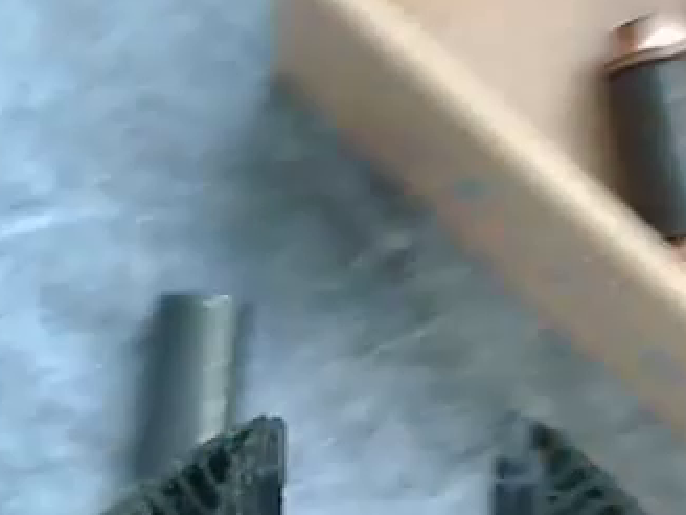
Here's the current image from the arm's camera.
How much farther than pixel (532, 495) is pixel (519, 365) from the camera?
0.081 metres.

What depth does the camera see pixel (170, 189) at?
0.185 metres.

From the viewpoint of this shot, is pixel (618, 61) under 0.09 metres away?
No.

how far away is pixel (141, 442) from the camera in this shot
0.167 metres.

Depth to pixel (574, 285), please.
0.163 metres.

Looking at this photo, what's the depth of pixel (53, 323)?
0.178 metres.

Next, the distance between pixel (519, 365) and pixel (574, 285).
0.028 metres.

